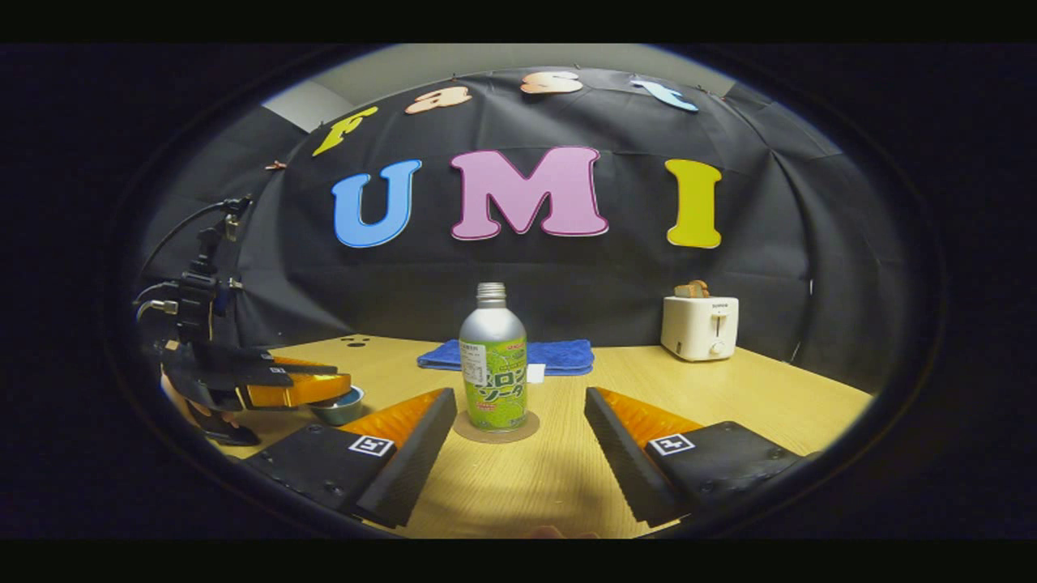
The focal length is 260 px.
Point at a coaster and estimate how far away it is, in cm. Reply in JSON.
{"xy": [497, 436], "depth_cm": 24.8}
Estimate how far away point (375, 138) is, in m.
0.53
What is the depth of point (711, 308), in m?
0.38
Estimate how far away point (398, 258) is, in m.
0.64
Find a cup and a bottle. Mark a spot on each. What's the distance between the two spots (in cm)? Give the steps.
Cup: pixel (340, 406), depth: about 20.9 cm
Bottle: pixel (493, 364), depth: about 23.4 cm
Difference in the image plane: about 18.6 cm
Depth difference = 23.4 - 20.9 = 2.5 cm
Straight-line distance = sqrt(difference in the image plane^2 + depth difference^2) = sqrt(18.6^2 + 2.5^2) = 18.8 cm
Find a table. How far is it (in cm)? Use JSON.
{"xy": [729, 389], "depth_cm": 27.4}
